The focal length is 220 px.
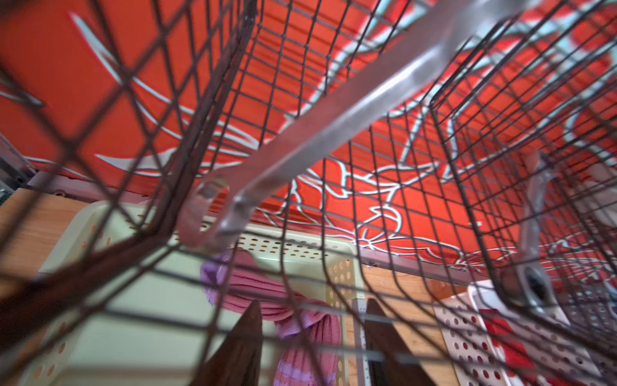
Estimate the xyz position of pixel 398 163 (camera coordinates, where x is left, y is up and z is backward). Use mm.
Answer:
(-94, 24, -235)

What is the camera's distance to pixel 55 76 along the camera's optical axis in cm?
18.3

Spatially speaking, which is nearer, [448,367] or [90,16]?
[90,16]

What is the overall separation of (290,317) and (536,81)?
31.3 centimetres

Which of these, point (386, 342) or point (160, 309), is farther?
point (160, 309)

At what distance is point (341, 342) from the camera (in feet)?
0.839

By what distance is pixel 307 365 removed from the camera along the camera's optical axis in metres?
0.236

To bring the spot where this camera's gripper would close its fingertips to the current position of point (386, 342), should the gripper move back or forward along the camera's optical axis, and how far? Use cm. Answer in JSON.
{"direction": "back", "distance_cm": 2.6}

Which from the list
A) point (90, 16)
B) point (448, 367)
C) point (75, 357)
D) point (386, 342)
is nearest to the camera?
point (386, 342)

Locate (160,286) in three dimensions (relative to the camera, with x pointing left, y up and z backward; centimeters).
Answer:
(17.9, -11.1, -25.5)

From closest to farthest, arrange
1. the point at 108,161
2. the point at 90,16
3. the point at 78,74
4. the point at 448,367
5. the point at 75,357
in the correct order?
1. the point at 90,16
2. the point at 78,74
3. the point at 75,357
4. the point at 108,161
5. the point at 448,367

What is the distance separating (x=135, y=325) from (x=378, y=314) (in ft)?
0.912

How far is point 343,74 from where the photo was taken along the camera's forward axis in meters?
0.172

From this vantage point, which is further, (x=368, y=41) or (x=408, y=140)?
(x=408, y=140)

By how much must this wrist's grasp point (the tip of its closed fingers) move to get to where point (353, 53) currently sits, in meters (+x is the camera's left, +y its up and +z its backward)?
(-0.029, 0.140, -0.061)

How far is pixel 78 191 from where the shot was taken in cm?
29.1

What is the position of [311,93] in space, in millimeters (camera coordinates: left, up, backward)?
(0, 73, -182)

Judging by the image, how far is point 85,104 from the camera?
0.664 ft

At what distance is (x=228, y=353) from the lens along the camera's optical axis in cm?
6.5

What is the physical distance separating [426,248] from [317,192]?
25.2 cm

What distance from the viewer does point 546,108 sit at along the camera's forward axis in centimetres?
18.0

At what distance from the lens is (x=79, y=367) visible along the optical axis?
20.4 centimetres

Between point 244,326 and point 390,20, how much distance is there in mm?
184

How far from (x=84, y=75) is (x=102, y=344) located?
23.8 cm

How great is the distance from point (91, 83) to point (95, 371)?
0.249 metres

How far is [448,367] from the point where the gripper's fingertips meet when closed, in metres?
0.382

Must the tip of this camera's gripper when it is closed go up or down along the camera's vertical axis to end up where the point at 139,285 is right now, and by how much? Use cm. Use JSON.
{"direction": "down", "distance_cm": 5.6}
